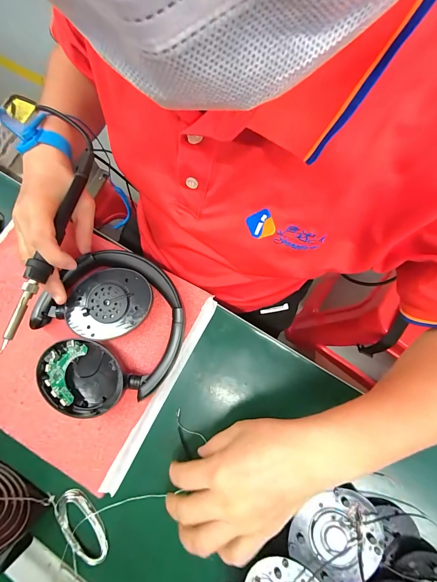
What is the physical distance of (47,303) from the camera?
0.29 metres

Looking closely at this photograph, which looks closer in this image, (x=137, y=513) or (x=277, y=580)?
(x=277, y=580)

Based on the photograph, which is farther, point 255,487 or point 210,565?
point 210,565

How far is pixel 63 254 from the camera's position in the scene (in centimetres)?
25.2

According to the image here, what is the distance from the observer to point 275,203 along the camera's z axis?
23.6 cm

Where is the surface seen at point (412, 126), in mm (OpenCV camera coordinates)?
(110, -94, 163)

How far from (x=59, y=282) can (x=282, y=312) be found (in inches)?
15.92

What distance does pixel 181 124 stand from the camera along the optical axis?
0.694 ft

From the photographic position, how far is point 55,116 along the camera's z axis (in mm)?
305

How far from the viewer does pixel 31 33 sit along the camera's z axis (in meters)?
1.25

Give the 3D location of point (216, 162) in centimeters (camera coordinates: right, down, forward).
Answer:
(-0.2, -10.7, 23.0)

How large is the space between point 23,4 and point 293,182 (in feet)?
6.26

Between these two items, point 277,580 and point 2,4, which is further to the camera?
point 2,4

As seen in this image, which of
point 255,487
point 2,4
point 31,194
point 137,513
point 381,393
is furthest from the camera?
point 2,4

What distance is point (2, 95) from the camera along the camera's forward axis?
1.09 m

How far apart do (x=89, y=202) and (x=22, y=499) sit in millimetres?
300

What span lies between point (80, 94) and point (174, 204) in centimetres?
20.0

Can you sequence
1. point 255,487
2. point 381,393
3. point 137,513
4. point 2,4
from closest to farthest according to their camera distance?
point 255,487 → point 381,393 → point 137,513 → point 2,4

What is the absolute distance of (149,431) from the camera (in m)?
0.29

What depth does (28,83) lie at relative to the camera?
3.953ft

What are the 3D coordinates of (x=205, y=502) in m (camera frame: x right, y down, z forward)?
(-0.011, 0.162, 0.214)

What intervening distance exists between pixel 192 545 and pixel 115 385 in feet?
0.49
